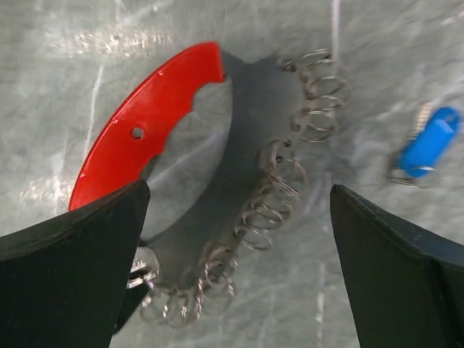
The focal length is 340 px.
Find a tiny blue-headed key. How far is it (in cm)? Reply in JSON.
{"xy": [421, 155], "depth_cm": 20.1}
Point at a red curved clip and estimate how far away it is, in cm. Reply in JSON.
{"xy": [133, 136], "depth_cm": 16.7}
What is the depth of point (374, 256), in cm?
9.6
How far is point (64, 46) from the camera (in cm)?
15.7
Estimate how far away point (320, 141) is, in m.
0.19
